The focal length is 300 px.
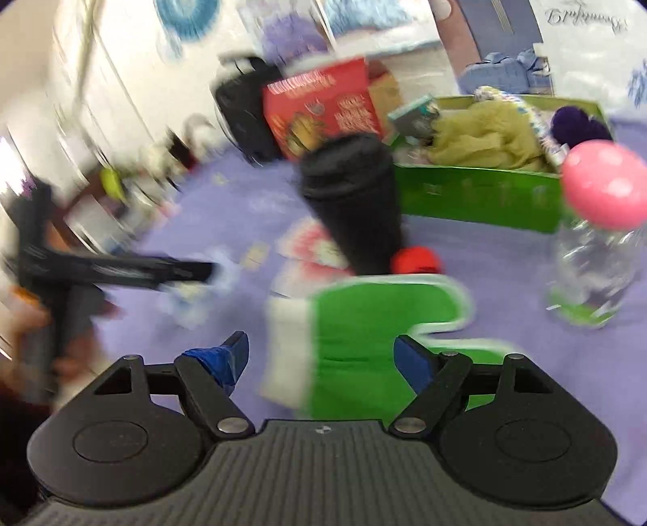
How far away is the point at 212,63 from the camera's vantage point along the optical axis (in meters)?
0.65

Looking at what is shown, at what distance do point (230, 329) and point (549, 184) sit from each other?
13.32 inches

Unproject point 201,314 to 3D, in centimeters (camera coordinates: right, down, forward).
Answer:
(-14.9, 6.2, 34.3)

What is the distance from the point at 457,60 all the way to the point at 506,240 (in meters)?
0.35

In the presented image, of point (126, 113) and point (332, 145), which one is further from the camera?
point (126, 113)

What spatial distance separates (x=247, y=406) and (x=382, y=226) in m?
0.18

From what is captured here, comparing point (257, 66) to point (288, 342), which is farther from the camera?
point (257, 66)

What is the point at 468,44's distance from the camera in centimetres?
34.9

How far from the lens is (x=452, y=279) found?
0.25 metres

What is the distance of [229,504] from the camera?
32 millimetres

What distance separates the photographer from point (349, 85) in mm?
420

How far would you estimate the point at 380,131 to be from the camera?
45.1cm

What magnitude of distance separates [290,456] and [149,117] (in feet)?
4.44

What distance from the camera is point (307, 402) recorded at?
21.2 cm

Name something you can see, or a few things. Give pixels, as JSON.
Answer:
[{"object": "green mitt", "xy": [364, 320]}]

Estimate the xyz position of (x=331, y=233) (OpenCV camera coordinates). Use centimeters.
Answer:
(0.6, -2.6, 26.0)

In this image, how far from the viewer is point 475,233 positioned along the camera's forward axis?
27.6 centimetres
